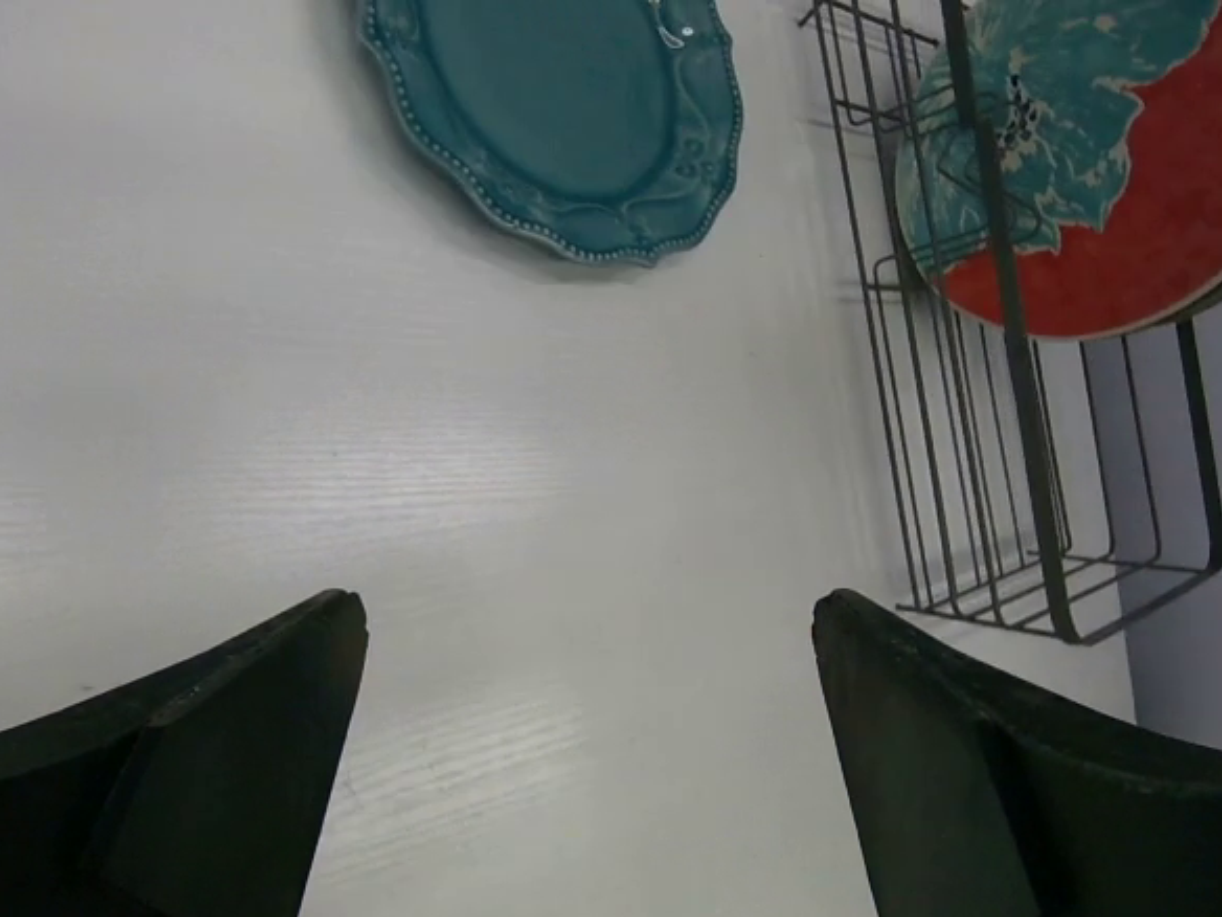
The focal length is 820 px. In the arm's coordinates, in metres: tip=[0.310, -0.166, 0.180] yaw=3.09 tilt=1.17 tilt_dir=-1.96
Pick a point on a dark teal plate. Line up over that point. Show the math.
Dark teal plate: pixel (584, 116)
Spot straight below the gripper: (307, 628)
Gap right in the picture ≈ 0.105 m
Gap up in the picture ≈ 0.230 m
Picture right, in the arm's axes = (cos(yaw), sin(yaw)) = (cos(3.09), sin(3.09)) = (-0.999, 0.052)
Picture up, in the arm's axes = (-sin(yaw), cos(yaw)) = (-0.052, -0.999)
Move = gap right × picture right + gap up × picture up = 0.105 × (-0.999, 0.052) + 0.230 × (-0.052, -0.999) = (-0.117, -0.224) m
New position = tip + move = (0.310, -0.166) + (-0.117, -0.224) = (0.193, -0.390) m
Length of the move = √((-0.117)² + (-0.224)²) = 0.253 m
Lined up before moving (within 0.02 m)? 0.253 ≥ 0.02, so no
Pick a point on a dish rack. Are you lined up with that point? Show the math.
Dish rack: pixel (1041, 497)
Spot straight below the gripper: (307, 628)
Gap right in the picture ≈ 0.307 m
Gap up in the picture ≈ 0.062 m
Picture right, in the arm's axes = (cos(yaw), sin(yaw)) = (cos(3.09), sin(3.09)) = (-0.999, 0.052)
Picture up, in the arm's axes = (-sin(yaw), cos(yaw)) = (-0.052, -0.999)
Move = gap right × picture right + gap up × picture up = 0.307 × (-0.999, 0.052) + 0.062 × (-0.052, -0.999) = (-0.310, -0.046) m
New position = tip + move = (0.310, -0.166) + (-0.310, -0.046) = (0.000, -0.212) m
Length of the move = √((-0.310)² + (-0.046)²) = 0.313 m
Lined up (within 0.02 m)? 0.313 ≥ 0.02, so no
